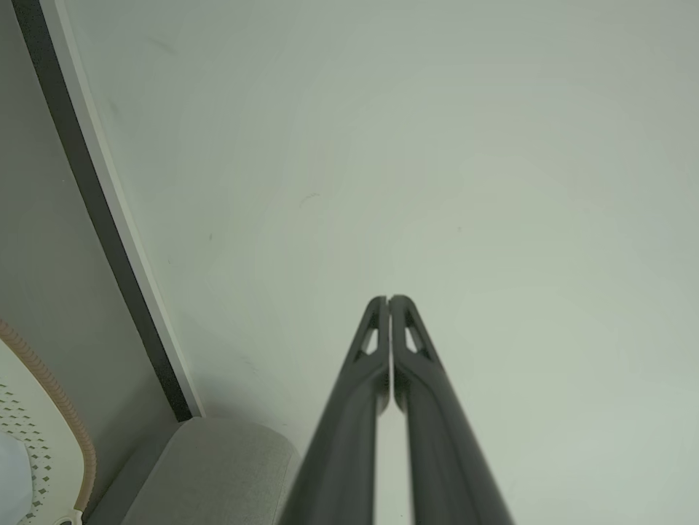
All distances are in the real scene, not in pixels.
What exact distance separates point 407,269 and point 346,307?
0.451 ft

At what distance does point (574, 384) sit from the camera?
2.277 feet

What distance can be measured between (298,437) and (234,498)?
31.2 centimetres

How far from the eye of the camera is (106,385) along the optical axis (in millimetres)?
655

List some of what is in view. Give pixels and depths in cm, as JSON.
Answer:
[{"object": "basket", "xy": [24, 394], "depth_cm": 39.0}, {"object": "seat", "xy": [220, 467], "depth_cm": 60.6}]

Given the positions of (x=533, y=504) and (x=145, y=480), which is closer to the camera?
(x=145, y=480)

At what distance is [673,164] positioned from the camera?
0.477 m

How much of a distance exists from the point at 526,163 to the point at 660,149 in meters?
0.194

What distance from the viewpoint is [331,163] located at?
54.6 cm

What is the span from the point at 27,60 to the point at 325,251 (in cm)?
49.2

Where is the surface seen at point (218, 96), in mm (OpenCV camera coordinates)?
(-181, -232, 519)

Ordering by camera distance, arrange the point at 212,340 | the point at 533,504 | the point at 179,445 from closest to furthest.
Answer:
the point at 179,445 → the point at 212,340 → the point at 533,504

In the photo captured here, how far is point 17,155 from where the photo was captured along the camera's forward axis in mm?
503

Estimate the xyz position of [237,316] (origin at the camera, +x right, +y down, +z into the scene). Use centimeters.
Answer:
(-21.6, 10.6, 70.3)

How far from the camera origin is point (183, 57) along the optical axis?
0.501m

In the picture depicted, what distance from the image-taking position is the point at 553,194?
1.717 feet

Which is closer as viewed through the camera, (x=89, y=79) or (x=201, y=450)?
(x=89, y=79)

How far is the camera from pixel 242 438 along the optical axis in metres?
0.664
